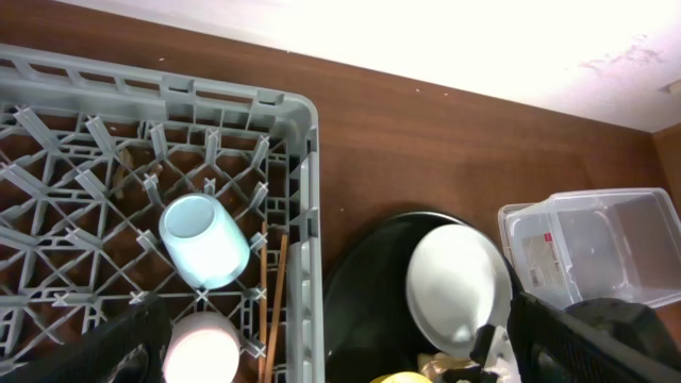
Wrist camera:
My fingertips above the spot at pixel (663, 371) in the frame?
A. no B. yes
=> B. yes
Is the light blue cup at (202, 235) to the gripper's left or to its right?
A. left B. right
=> A. left
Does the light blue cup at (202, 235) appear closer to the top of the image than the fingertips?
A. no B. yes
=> B. yes
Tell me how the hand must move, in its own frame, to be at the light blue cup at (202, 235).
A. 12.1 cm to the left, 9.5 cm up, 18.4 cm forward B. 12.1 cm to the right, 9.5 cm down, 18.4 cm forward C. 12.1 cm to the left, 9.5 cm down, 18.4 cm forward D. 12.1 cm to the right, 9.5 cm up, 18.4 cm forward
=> C. 12.1 cm to the left, 9.5 cm down, 18.4 cm forward
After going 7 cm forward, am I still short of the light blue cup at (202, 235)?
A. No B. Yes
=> B. Yes
